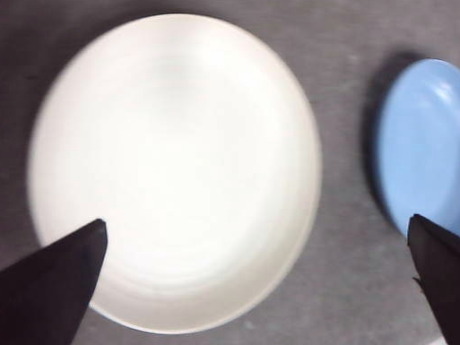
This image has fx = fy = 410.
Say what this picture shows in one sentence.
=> The picture shows a large white dish and a smaller blue dish on a grey-brown surface, with dark gripper fingers at the lower edges.
Tell me the along-axis distance from the gripper's tips to the blue plate @ (432, 143).
=> About 308 mm.
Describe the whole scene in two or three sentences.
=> A round white dish and a blue dish, partly cut off by the right edge, rest on a dark greyish surface. Dark gripper fingers reach in from the lower left and lower right. The inside of the white dish looks bright and empty.
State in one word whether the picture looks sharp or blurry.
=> Blurry
Left/right offset of the blue plate @ (432, 143) with respect to the end effector?
=> My estimate is 188 mm right.
In which direction and by how much should the end effector translate sideways to align with the white plate @ (174, 170)?
=> Approximately 60 mm left.
